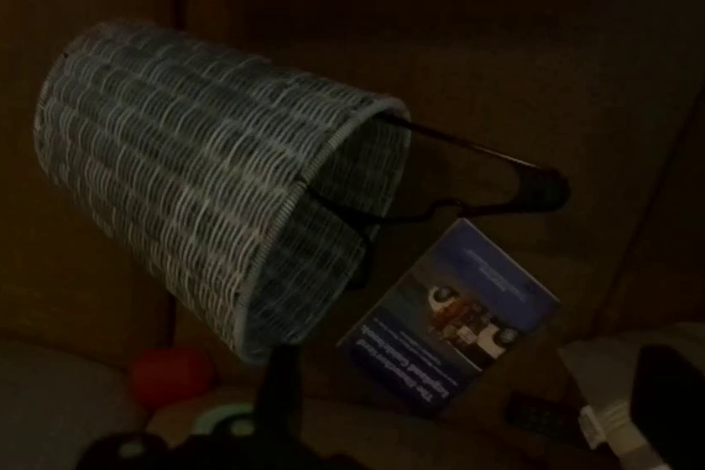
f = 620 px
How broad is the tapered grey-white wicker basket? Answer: 23.3cm
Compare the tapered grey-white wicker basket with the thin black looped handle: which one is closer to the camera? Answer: the tapered grey-white wicker basket
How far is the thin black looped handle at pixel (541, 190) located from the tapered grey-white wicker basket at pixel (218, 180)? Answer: 31.5cm
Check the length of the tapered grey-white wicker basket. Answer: 34.5cm
